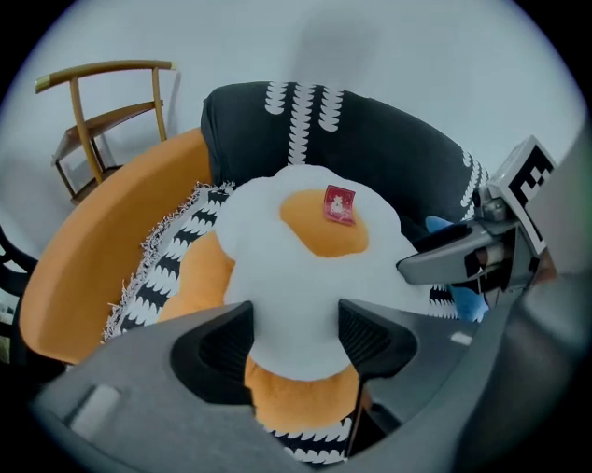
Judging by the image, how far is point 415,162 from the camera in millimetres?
279

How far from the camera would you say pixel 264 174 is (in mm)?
360

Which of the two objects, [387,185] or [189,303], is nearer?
[189,303]

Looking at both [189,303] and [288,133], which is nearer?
[189,303]

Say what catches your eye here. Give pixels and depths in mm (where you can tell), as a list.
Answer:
- orange-and-black storage bin (99, 248)
- fried-egg pillow (276, 269)
- orange pillow (199, 276): 152 mm

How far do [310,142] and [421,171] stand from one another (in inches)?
12.18

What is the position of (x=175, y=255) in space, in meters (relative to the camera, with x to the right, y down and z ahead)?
(-0.224, 0.035, 0.215)

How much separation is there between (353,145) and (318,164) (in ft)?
0.316

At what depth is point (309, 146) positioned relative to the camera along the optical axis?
11.90 inches

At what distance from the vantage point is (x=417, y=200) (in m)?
0.335

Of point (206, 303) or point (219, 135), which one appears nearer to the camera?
point (206, 303)

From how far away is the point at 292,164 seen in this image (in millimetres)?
335

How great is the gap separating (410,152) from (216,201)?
1.655 ft

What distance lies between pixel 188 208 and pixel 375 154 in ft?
1.539

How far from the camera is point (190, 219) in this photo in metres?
0.267

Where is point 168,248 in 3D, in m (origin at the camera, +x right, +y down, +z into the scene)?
(-0.247, 0.024, 0.219)

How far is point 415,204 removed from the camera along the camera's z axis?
0.344 meters

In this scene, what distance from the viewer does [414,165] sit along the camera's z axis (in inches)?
11.18
